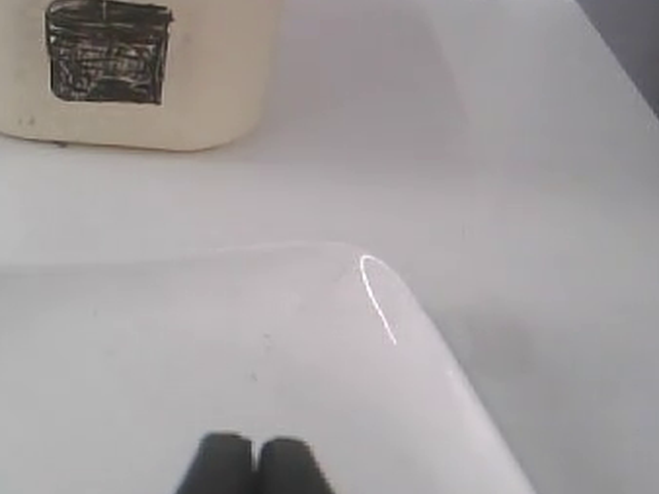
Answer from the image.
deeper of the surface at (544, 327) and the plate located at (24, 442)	The surface at (544, 327)
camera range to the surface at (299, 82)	59.8 centimetres
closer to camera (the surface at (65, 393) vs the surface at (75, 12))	The surface at (65, 393)
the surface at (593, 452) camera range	37.1 centimetres
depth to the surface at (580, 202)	52.3 centimetres
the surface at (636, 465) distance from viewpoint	36.9 centimetres
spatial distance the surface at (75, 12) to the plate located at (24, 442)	19.5 centimetres
